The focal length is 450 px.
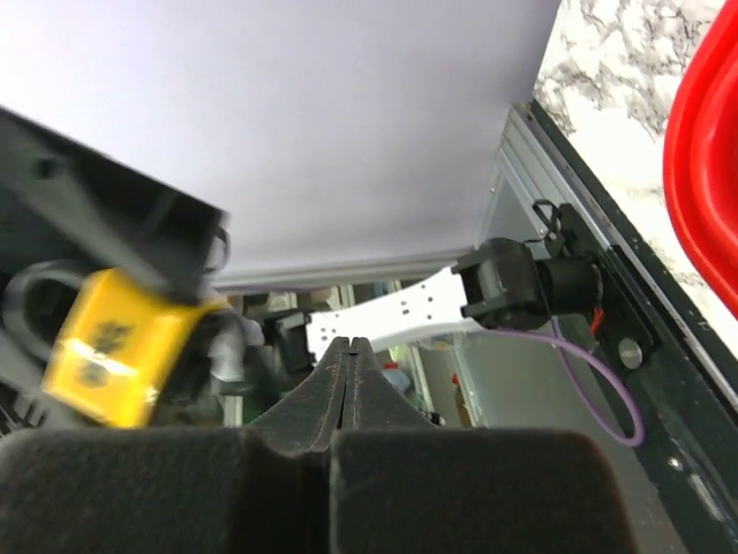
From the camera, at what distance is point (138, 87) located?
55.0 centimetres

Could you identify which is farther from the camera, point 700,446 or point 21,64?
point 21,64

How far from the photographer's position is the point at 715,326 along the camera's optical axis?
1.140ft

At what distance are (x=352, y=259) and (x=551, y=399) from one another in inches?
16.15

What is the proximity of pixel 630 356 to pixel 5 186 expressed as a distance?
483 mm

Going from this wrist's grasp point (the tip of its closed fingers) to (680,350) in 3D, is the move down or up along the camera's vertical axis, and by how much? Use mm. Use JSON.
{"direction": "down", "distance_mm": 41}

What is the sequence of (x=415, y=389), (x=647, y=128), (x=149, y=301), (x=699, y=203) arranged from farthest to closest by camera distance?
(x=415, y=389) → (x=647, y=128) → (x=149, y=301) → (x=699, y=203)

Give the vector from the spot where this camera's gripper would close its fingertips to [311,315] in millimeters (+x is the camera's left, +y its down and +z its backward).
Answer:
(64, 23, -382)

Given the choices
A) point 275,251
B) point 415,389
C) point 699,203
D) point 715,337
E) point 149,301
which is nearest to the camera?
point 699,203

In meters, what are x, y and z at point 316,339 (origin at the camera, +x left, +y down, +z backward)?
(0.063, 0.069, -0.515)

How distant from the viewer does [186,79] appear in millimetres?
550

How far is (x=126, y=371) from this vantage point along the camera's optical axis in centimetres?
13.3

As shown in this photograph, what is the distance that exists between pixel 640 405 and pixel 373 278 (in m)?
0.491

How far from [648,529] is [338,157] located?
22.80 inches

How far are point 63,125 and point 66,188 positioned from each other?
1.759 feet

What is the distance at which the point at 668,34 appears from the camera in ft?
1.195

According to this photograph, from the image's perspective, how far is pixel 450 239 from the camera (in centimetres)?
83.3

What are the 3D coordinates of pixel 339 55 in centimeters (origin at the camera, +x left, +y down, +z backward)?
(4.0, -27.5, -55.4)

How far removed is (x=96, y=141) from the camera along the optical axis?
1.955 ft

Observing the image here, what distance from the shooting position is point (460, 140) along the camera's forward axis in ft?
2.212

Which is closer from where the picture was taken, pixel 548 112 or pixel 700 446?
pixel 700 446

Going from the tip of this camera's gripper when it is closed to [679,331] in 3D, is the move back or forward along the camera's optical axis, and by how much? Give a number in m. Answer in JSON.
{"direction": "forward", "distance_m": 0.237}

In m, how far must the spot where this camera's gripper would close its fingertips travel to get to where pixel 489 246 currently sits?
0.334

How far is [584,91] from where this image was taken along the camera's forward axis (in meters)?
0.480

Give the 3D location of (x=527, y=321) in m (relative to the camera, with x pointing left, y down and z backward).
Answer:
(-0.154, 0.042, -0.448)

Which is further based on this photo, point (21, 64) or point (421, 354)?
point (421, 354)

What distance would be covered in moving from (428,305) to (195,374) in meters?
0.342
